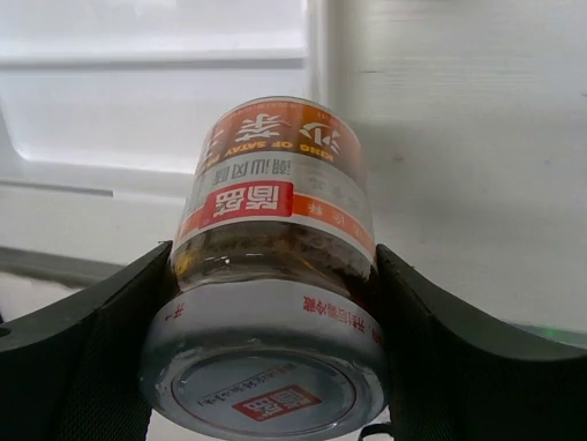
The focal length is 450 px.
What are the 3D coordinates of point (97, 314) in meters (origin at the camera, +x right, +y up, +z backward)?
(-0.039, -0.018, -0.089)

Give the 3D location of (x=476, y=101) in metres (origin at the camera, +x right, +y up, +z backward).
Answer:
(0.097, 0.063, -0.234)

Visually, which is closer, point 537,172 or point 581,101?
point 581,101

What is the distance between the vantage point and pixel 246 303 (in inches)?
3.56

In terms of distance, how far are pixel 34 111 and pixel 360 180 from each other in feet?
0.971

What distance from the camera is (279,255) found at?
3.85 inches

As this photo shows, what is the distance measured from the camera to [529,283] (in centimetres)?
27.1

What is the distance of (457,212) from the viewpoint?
26.6 cm

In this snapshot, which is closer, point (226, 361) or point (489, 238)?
point (226, 361)

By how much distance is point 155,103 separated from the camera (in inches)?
11.52

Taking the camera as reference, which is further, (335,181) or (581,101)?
(581,101)

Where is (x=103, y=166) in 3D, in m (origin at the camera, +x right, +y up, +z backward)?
(-0.140, 0.040, -0.331)

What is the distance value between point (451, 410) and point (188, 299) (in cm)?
5.4

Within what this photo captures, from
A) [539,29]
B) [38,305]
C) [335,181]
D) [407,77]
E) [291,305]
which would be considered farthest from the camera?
[38,305]

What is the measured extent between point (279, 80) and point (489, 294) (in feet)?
0.605

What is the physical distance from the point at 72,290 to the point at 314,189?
0.377 metres

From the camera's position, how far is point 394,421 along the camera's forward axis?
115mm

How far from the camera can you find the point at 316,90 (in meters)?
0.214

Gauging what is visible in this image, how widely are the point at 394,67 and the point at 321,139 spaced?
13.1 centimetres

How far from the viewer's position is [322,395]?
10.2cm

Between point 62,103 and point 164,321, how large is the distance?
281mm

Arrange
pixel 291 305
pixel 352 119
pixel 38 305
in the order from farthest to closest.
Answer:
pixel 38 305 → pixel 352 119 → pixel 291 305

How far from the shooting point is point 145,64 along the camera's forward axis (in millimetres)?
281
